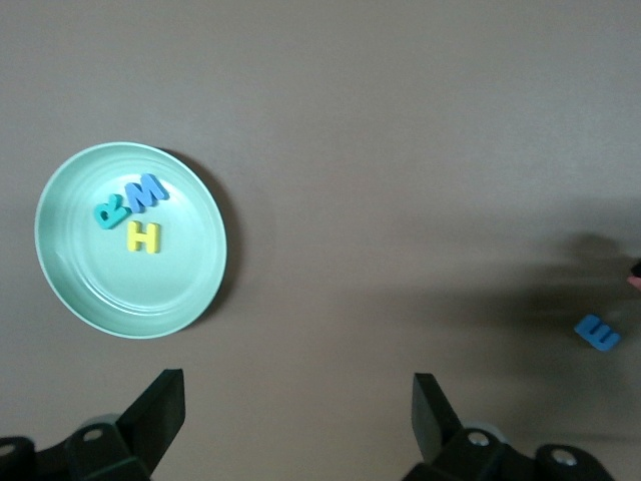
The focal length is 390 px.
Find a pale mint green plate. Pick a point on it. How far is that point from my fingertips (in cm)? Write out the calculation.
Where the fingertips would meet: at (299, 391), depth: about 16.4 cm
Pale mint green plate: at (138, 295), depth: about 41.7 cm
Forward = object depth - fingertip depth = 41.7 - 16.4 = 25.3 cm
Right of the fingertips: about -18.9 cm
Down from the fingertips: about -0.8 cm
Distance = sqrt(forward^2 + right^2 + down^2) = sqrt(25.3^2 + (-18.9)^2 + (-0.8)^2) = 31.6 cm
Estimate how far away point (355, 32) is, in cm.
36.4
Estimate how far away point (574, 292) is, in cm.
38.8
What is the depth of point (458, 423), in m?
0.117
